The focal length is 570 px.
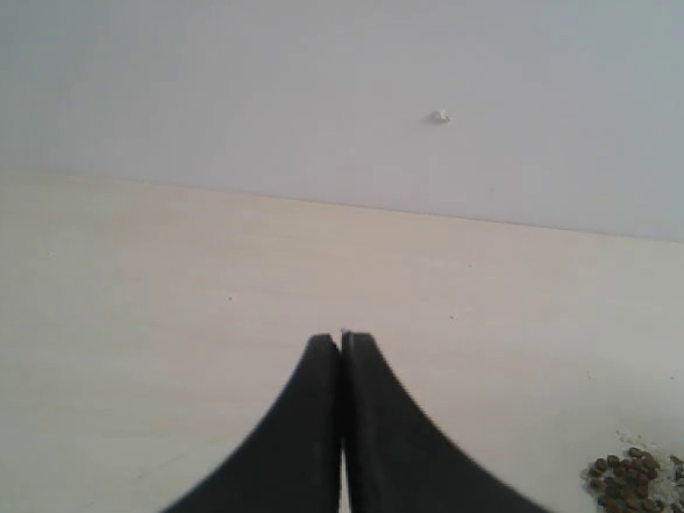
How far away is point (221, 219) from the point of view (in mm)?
656

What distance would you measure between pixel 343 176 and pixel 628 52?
340 mm

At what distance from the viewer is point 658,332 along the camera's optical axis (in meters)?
0.566

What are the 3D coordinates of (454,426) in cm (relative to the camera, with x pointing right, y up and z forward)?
(8.0, -12.1, 42.1)

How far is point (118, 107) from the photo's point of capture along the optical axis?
2.133ft

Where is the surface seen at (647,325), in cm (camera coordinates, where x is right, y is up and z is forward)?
(29.8, -6.6, 57.4)

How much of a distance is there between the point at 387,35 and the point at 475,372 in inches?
14.12

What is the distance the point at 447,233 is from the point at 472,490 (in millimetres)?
645

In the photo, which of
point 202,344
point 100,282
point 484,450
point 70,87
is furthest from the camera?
point 70,87

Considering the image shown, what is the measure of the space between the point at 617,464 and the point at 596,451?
0.051 ft

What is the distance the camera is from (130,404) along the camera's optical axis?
40.1 centimetres

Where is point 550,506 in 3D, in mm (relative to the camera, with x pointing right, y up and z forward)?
(130, -156, 374)

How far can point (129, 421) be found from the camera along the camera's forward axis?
388 mm

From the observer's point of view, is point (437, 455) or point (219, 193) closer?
point (437, 455)

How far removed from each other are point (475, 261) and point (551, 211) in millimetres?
158

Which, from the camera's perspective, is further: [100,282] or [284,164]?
[284,164]

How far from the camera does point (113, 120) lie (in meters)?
0.659

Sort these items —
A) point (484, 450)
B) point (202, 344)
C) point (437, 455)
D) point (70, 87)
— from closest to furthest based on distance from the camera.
1. point (437, 455)
2. point (484, 450)
3. point (202, 344)
4. point (70, 87)

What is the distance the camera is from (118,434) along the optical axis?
1.241 ft

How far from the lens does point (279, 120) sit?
0.659 m

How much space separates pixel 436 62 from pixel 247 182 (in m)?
0.267

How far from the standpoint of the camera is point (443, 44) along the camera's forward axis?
0.608m

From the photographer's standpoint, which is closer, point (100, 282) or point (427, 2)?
point (100, 282)
